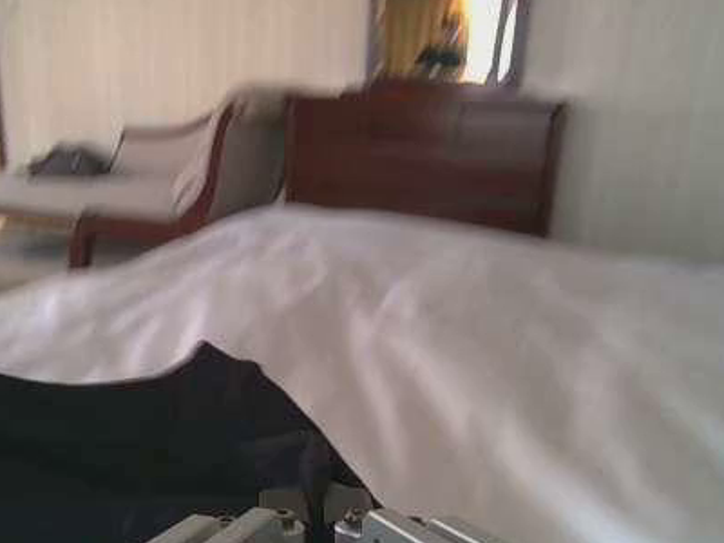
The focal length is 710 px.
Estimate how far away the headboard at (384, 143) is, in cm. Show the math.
Actual size ≈ 110.9 cm
Opposite edges: (290, 131), (554, 167)
Size in pixels = sqrt((554 - 290)^2 + (167 - 131)^2) = 266 px
Distance = focal length * actual size / size in pixels = 710 * 110.9 / 266 = 296.0 cm
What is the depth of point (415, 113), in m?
2.88
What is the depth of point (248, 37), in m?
3.56
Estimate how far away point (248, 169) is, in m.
3.21
